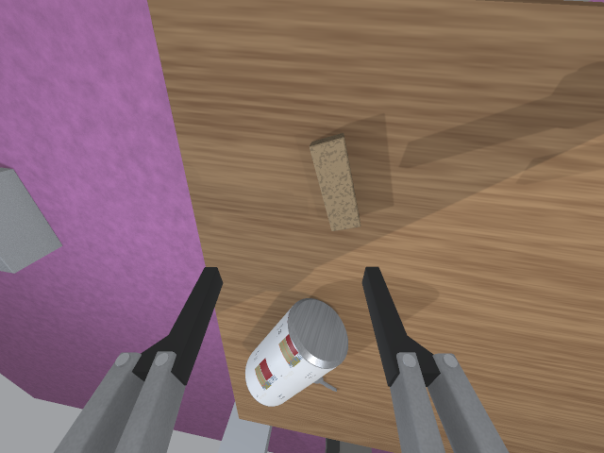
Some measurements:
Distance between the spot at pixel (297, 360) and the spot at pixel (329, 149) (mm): 171
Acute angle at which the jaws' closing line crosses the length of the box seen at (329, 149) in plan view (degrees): 74
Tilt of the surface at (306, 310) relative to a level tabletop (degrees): 90
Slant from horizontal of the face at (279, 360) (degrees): 41
